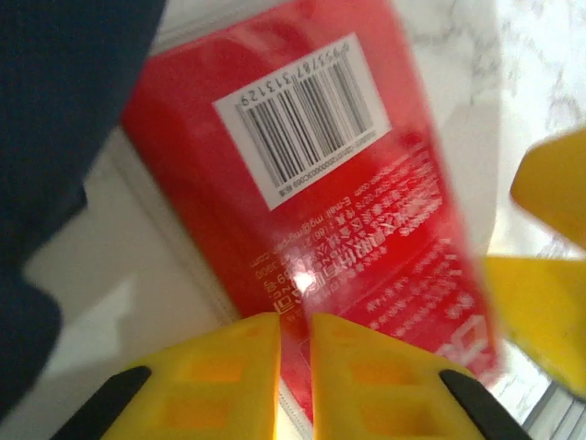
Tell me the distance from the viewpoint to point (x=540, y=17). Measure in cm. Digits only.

18.6

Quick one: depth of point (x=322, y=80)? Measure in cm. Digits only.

9.0

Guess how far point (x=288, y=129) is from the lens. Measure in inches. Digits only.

3.4

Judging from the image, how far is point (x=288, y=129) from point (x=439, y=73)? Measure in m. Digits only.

0.081

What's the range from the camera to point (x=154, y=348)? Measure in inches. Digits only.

3.0

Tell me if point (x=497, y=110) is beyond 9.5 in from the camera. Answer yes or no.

no

